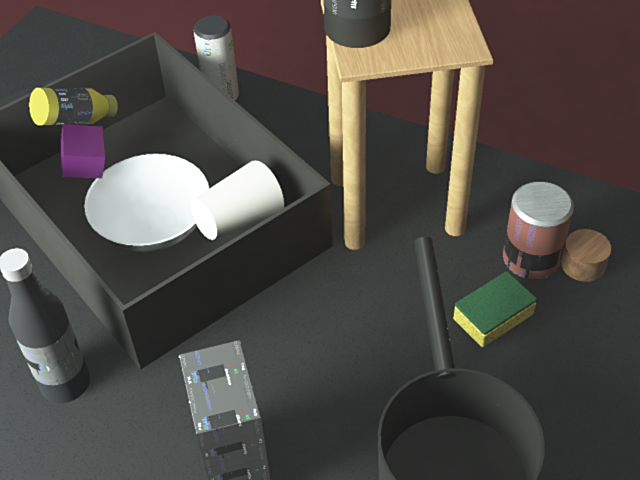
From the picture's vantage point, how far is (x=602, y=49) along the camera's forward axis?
2.790m

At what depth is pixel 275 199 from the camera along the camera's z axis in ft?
4.099

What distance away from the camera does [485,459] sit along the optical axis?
1.092 metres

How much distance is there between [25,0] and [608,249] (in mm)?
2320

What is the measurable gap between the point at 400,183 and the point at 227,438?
537mm

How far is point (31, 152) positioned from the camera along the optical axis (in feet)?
4.591

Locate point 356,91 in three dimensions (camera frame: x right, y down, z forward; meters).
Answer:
(0.041, -0.165, 1.092)

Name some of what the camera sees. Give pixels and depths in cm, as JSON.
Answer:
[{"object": "sponge", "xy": [494, 308], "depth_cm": 119.0}, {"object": "can", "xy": [537, 229], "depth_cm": 118.2}]

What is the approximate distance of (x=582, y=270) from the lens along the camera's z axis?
1.238 metres

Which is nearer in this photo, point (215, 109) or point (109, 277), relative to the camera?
point (109, 277)

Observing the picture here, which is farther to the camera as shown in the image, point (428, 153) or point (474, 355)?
point (428, 153)

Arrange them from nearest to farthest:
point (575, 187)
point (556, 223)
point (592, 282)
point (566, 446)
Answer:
1. point (566, 446)
2. point (556, 223)
3. point (592, 282)
4. point (575, 187)

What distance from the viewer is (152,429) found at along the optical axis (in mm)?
1134

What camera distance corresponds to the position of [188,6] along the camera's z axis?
298.2 centimetres

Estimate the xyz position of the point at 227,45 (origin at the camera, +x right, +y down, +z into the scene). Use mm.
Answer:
(-133, -279, 1411)

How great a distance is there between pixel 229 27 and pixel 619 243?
617 mm

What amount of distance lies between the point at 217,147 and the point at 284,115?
118 millimetres

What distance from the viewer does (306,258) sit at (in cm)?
128.1
